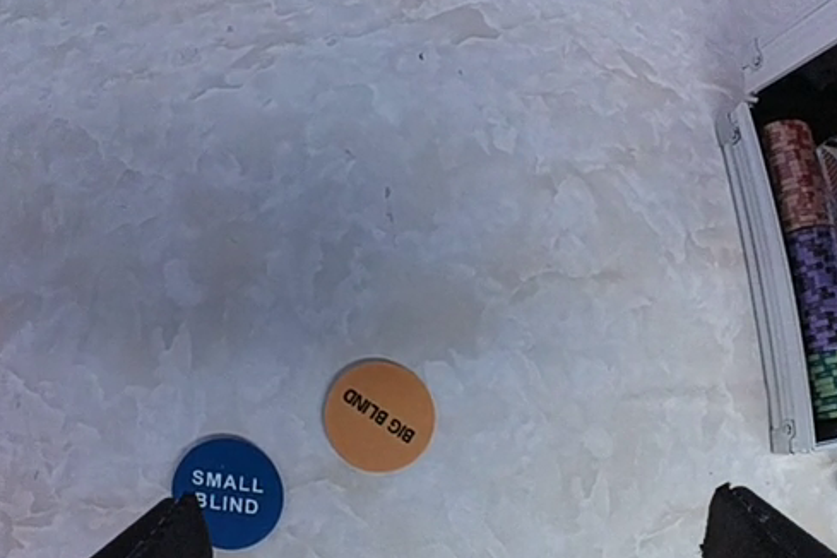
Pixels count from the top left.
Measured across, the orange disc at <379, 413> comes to 48 millimetres.
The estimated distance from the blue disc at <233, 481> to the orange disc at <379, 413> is 71 millimetres.
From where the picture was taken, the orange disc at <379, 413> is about 256 millimetres away.
